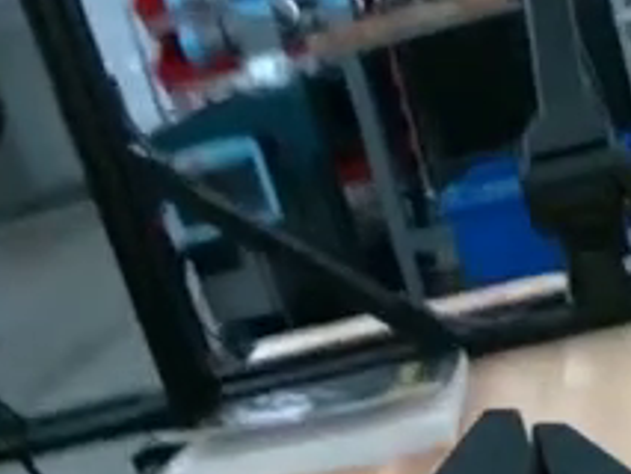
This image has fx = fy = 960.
Which one is more in the foreground, the spot at pixel column 81, row 315 or the spot at pixel column 620, row 223?
the spot at pixel column 620, row 223
Please determine how far apart the spot at pixel column 478, row 125 and the spot at pixel column 433, row 265 are.
0.76 metres
I need to know: is the spot at pixel column 164, row 374 nearer the camera than the spot at pixel column 425, row 72 is? Answer yes or no.
yes
Depth to the spot at pixel column 119, row 158, please.
0.79 metres
Which object, the spot at pixel column 433, row 265 or the spot at pixel column 478, row 125, has more distance to the camera?
the spot at pixel column 478, row 125
